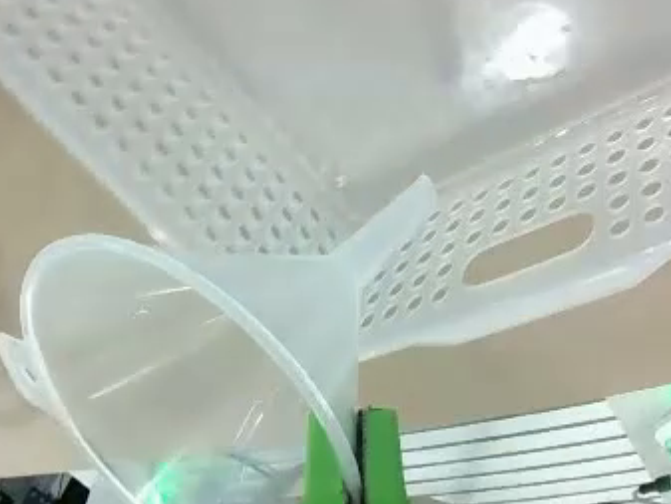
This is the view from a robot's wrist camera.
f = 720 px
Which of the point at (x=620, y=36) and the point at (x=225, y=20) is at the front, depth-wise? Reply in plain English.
The nearer one is the point at (x=620, y=36).
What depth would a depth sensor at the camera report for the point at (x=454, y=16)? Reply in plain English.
It's roughly 25.5 centimetres from the lens.
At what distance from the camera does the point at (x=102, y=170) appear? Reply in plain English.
Depth: 25.0 centimetres.
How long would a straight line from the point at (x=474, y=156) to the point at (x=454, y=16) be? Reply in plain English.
About 6.3 centimetres, straight-line.
